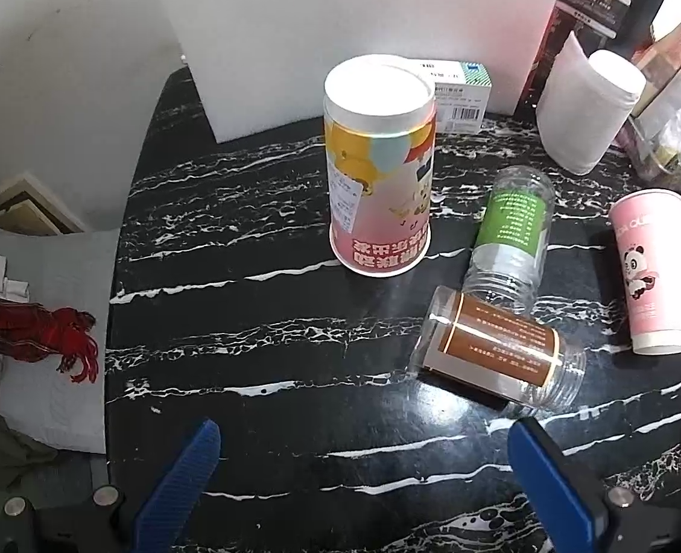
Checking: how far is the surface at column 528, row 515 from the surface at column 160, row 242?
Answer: 42.6 cm.
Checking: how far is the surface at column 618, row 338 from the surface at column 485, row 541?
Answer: 21.8 cm.
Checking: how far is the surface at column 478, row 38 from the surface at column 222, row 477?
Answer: 46.3 cm.
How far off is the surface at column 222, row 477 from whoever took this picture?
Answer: 25.7 cm.
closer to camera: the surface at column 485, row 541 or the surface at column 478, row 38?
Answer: The surface at column 485, row 541.
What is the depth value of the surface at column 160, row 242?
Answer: 35.5 cm.
